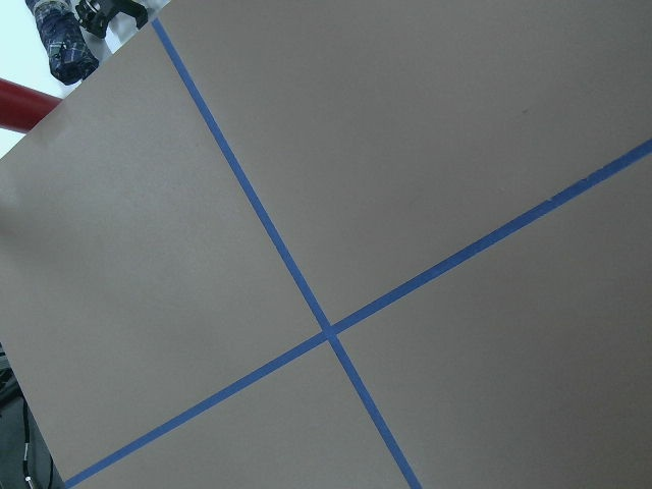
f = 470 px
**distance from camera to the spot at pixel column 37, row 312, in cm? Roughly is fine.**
60 cm

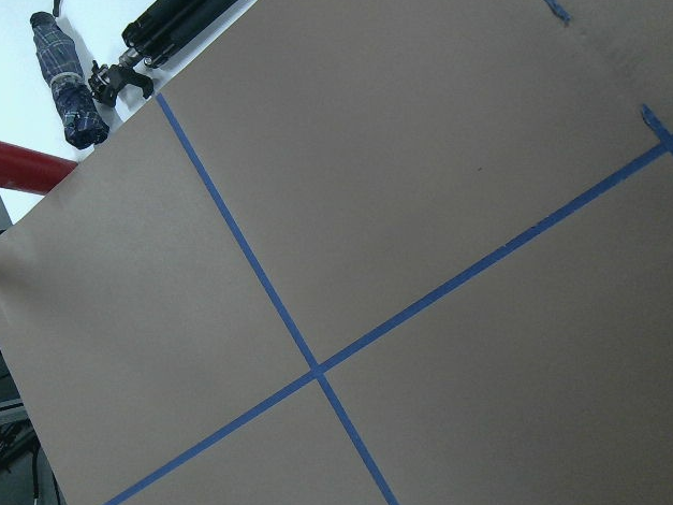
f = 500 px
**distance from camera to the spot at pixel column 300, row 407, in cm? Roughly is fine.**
55 cm

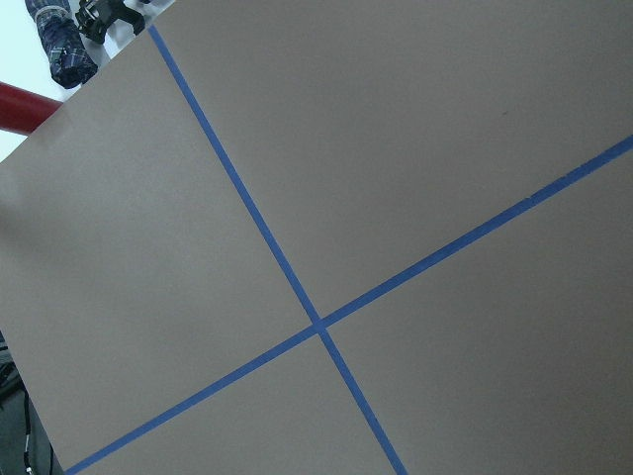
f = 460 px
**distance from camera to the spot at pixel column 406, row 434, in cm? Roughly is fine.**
45 cm

